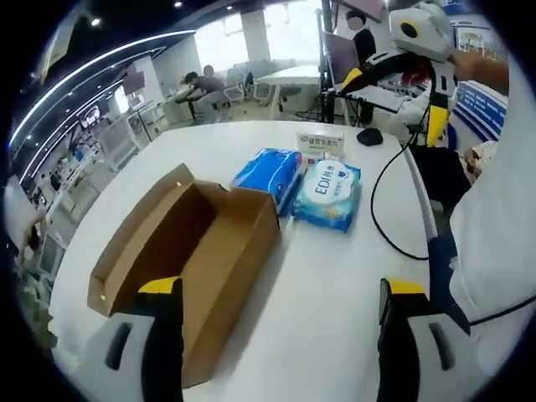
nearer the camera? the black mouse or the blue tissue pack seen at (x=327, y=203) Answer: The blue tissue pack is nearer the lens.
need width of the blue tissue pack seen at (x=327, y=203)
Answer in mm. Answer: 98 mm
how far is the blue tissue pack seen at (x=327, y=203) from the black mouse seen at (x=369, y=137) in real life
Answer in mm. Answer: I'd say 340 mm.
